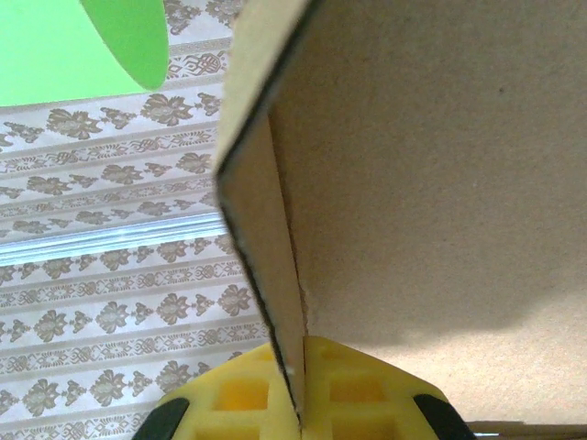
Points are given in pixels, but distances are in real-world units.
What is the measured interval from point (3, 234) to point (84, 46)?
0.912 meters

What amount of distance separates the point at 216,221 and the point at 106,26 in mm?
750

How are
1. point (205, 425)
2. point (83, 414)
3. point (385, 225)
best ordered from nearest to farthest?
1. point (205, 425)
2. point (385, 225)
3. point (83, 414)

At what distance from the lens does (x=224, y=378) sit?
0.234 ft

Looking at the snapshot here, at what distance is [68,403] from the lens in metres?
0.716

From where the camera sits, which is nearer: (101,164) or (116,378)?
(101,164)

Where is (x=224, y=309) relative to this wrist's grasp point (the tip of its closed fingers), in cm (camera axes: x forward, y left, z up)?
(67.8, 15.6, -15.8)

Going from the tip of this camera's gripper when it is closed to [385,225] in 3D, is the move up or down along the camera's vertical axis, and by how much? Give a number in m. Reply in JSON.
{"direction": "up", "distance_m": 0.034}

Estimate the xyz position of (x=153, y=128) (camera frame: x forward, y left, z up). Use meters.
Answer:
(0.541, 0.216, 0.138)

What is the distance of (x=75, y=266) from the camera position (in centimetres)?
82.8

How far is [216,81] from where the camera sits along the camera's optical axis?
47.2cm

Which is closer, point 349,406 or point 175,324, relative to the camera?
point 349,406

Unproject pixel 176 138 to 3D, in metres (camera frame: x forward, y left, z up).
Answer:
(0.571, 0.191, 0.129)

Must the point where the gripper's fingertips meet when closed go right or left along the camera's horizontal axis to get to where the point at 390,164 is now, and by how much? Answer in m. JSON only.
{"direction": "right", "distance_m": 0.021}

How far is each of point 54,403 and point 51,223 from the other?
370 mm

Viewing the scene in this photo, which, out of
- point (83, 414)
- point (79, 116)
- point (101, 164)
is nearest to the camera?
point (79, 116)

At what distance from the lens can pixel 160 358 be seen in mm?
738

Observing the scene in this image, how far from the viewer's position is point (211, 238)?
83.5cm

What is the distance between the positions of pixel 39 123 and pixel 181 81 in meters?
0.216

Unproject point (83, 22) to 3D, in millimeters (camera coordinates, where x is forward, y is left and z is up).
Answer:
(77, 46, 43)

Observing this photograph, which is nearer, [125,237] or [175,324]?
[175,324]

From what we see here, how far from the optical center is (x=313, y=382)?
68 millimetres

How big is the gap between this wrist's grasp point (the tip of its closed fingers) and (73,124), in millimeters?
550

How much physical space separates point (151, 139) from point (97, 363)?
0.501m

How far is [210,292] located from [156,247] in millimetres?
174

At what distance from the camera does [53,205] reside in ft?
2.289

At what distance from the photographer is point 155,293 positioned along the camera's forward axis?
792 millimetres
